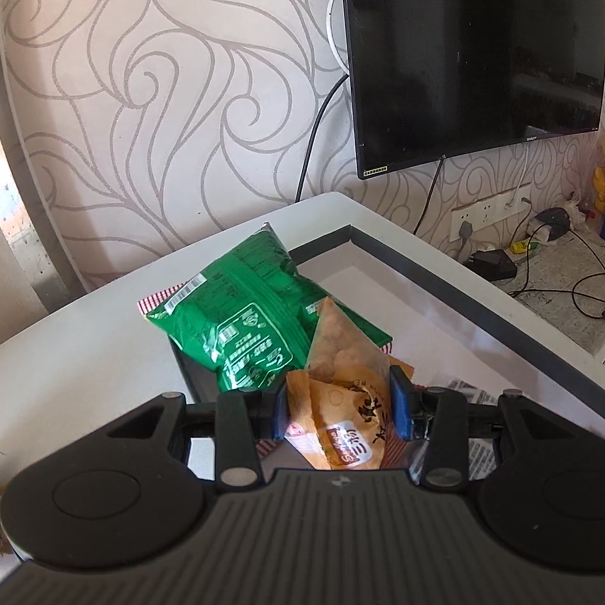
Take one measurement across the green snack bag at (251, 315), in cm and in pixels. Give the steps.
Real span ≈ 7.8 cm
Endpoints: (198, 362), (300, 275)
Apparent span = √((300 − 198)² + (362 − 275)²) = 134 px
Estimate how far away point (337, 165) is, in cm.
55.6
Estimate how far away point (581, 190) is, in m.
1.10
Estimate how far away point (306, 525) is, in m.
0.04
